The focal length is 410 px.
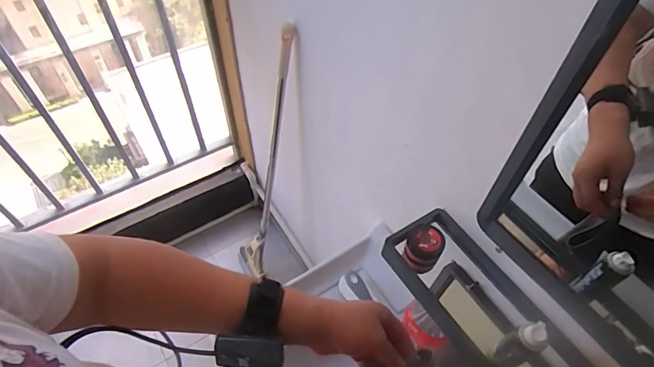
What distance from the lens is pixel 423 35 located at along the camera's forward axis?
1.125 meters

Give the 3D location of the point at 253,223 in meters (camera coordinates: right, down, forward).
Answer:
(-0.349, 0.189, 1.968)

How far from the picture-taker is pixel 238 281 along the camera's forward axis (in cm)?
46.7

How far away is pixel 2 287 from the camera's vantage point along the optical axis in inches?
12.45

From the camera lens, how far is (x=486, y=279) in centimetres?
69.4

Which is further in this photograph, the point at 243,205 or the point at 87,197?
the point at 243,205

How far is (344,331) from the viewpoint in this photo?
45.9 centimetres

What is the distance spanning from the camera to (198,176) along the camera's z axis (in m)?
1.754

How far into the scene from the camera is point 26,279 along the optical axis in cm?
33.6

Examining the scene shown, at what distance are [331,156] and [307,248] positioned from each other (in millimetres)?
418

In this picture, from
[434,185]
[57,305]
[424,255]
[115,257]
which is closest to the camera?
[57,305]

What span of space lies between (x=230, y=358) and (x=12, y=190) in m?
0.890

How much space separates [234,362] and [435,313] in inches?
13.28

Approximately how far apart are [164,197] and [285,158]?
0.591 meters

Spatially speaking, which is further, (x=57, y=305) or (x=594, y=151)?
(x=594, y=151)

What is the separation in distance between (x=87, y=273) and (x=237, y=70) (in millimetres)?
1228

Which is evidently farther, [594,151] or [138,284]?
[594,151]

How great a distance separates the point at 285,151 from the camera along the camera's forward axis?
4.924ft

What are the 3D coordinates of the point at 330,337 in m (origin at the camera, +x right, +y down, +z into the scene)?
(0.004, 0.171, 0.458)

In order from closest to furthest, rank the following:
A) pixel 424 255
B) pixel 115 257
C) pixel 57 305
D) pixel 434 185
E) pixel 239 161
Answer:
pixel 57 305 < pixel 115 257 < pixel 424 255 < pixel 434 185 < pixel 239 161

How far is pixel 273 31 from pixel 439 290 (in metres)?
1.052

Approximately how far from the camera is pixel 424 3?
1012 mm

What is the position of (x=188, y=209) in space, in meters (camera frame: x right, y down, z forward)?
(-0.588, 0.109, 1.755)
